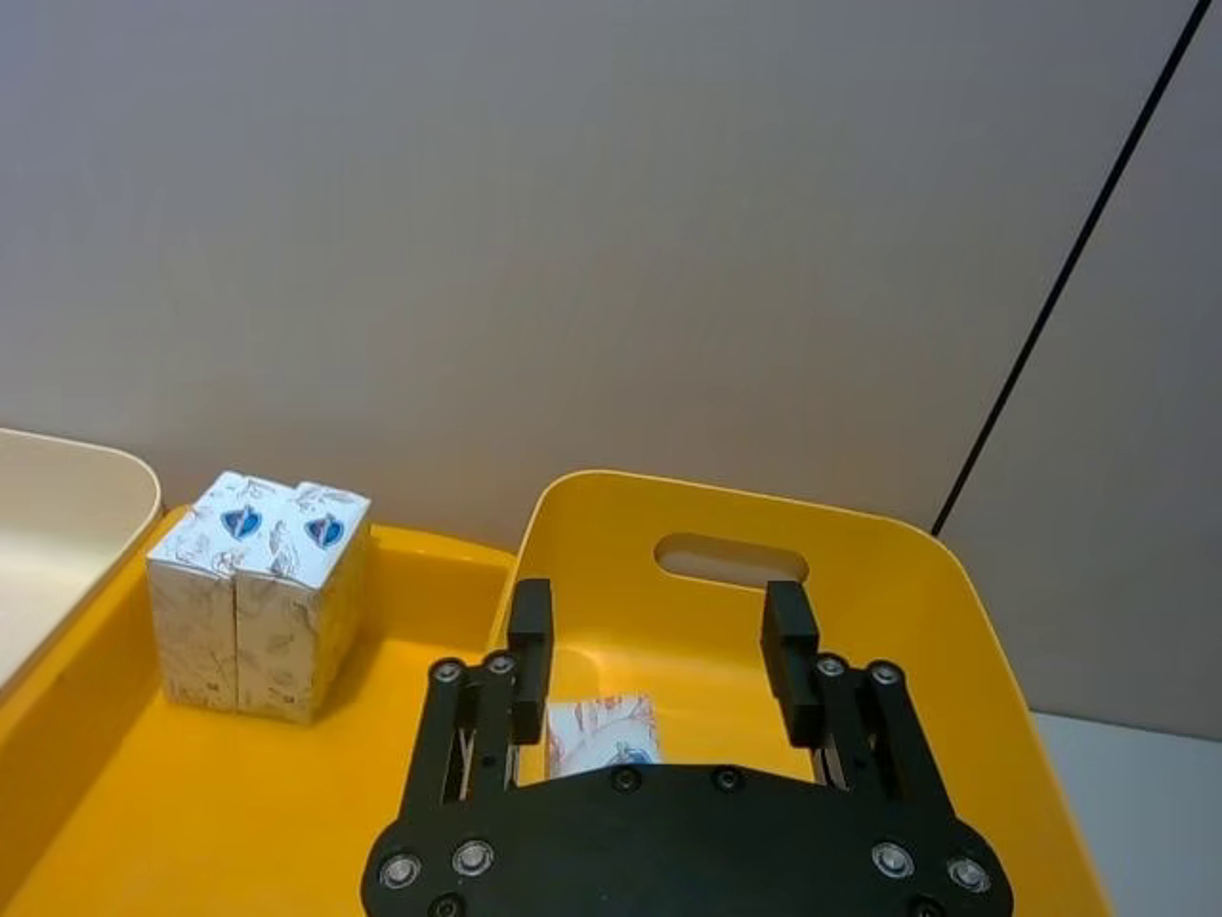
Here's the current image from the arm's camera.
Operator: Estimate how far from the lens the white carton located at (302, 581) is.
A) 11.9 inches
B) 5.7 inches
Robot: A
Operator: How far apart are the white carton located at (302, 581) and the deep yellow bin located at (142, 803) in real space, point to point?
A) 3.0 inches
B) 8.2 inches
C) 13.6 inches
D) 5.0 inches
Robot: D
